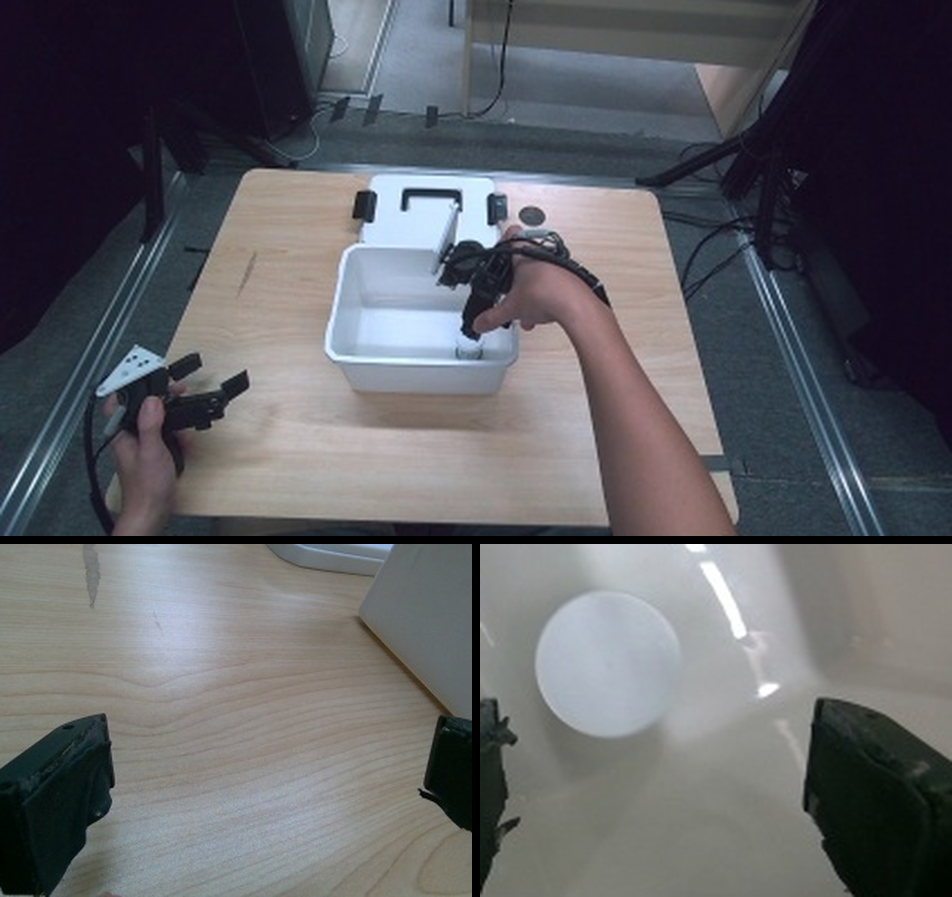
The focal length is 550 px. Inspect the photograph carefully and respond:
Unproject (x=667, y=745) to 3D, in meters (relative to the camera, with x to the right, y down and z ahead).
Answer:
(-0.019, 0.010, 0.210)

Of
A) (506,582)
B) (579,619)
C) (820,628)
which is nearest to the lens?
(579,619)

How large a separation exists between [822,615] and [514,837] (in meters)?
0.142

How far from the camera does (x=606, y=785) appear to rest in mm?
208

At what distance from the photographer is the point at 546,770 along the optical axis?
20.4 centimetres

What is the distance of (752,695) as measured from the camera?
8.38 inches

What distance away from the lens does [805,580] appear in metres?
0.206

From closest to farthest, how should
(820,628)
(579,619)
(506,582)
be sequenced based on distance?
(579,619) < (506,582) < (820,628)

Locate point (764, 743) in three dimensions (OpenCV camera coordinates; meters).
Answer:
(0.017, 0.008, 0.214)

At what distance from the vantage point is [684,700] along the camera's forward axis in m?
0.208

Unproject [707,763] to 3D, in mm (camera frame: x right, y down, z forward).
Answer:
(-4, 16, 210)

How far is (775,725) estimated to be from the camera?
21.5cm

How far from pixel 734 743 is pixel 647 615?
82 millimetres

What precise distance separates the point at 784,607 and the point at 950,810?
144 mm

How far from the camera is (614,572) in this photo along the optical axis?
0.626 feet

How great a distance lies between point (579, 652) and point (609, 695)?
14mm

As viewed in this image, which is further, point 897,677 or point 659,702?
point 897,677

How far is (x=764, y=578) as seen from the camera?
0.203 m

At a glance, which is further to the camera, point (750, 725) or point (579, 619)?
point (750, 725)

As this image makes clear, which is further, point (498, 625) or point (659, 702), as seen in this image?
point (498, 625)

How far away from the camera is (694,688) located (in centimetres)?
20.8

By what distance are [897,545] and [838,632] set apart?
3.6 centimetres

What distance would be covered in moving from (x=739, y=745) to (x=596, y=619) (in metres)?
0.090
